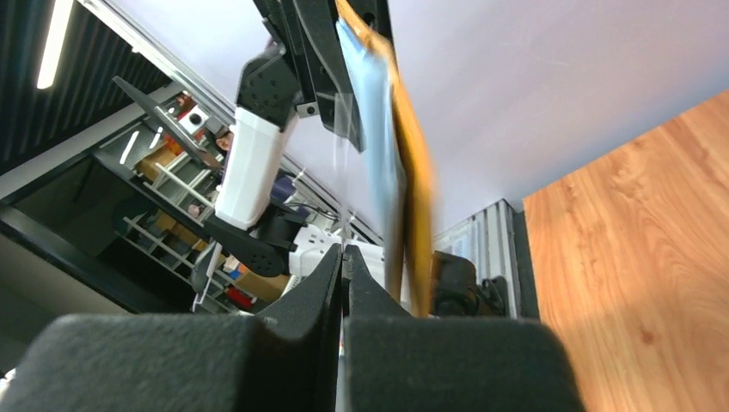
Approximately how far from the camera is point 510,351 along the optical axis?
3.2 centimetres

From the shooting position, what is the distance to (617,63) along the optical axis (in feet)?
1.875

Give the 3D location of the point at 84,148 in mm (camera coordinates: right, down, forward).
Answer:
(-3018, -602, 3998)

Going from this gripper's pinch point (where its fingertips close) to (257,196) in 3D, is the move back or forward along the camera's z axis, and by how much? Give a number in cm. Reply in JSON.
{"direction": "forward", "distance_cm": 32.2}

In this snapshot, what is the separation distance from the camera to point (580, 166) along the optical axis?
26.92 inches

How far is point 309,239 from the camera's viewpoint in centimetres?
52.8

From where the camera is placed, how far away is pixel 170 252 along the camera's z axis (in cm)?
434.0

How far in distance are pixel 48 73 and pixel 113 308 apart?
7.339 feet

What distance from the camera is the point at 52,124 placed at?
11.784ft

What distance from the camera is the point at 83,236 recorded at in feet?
12.712

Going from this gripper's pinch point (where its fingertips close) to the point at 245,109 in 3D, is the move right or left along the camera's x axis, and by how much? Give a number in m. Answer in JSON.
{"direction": "left", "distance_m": 0.114}

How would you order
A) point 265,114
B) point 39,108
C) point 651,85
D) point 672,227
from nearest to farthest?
point 265,114 → point 672,227 → point 651,85 → point 39,108

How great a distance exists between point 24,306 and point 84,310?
1.738ft

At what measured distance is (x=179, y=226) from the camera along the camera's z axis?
14.394 feet

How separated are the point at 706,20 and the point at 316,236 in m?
0.626

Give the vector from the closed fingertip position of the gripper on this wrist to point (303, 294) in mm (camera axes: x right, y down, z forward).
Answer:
(-8, 3, -58)

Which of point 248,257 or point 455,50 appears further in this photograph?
point 455,50

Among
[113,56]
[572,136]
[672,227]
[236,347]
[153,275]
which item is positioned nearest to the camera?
[236,347]

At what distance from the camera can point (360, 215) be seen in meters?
0.880

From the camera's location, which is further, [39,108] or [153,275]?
[153,275]

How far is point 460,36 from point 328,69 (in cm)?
46.3

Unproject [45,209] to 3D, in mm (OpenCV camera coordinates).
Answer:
(-3221, 60, 3741)

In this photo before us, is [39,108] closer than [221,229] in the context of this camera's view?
No

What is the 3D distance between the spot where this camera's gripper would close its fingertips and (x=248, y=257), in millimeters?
400

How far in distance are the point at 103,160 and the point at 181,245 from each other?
126.6 centimetres

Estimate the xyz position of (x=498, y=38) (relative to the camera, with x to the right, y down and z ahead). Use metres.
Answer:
(0.221, -0.268, 0.592)

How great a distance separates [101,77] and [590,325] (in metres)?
4.731
